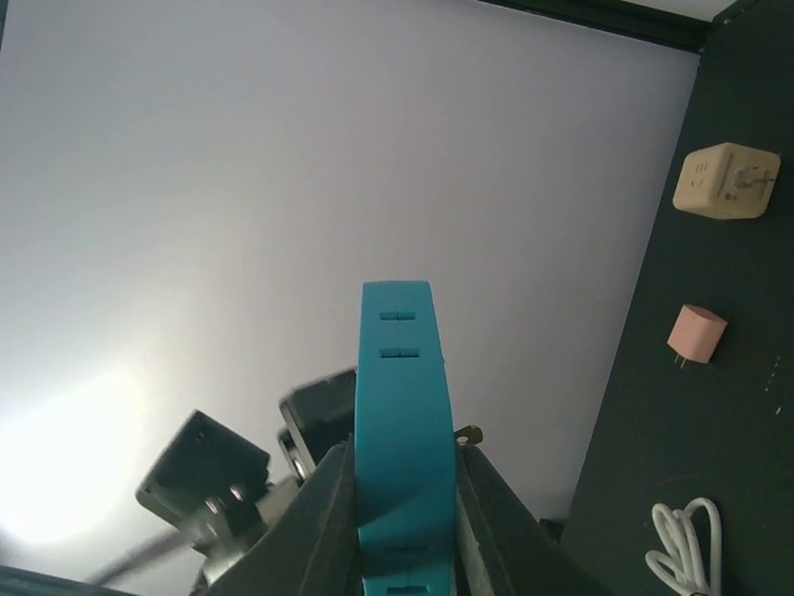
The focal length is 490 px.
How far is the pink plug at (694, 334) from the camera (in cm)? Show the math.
Physical span ≈ 5.0 cm
Edge pixels: (682, 360), (706, 311)
Span in the image = sqrt((706 - 682)^2 + (360 - 311)^2) = 55 px
Depth = focal length * physical span / span in the image = 490 * 5.0 / 55 = 44.5 cm
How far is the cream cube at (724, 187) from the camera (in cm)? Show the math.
Physical span ≈ 6.7 cm
Edge pixels: (717, 219), (736, 144)
Span in the image = sqrt((736 - 717)^2 + (219 - 144)^2) = 77 px
Depth = focal length * physical span / span in the image = 490 * 6.7 / 77 = 42.6 cm
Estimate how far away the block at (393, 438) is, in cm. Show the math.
Physical span ≈ 1.6 cm
Edge pixels: (354, 438), (453, 438)
Span in the image = 453 - 354 = 99 px
Depth = focal length * physical span / span in the image = 490 * 1.6 / 99 = 7.9 cm
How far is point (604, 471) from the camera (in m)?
0.603
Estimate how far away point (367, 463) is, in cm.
7.5
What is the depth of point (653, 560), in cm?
41.3
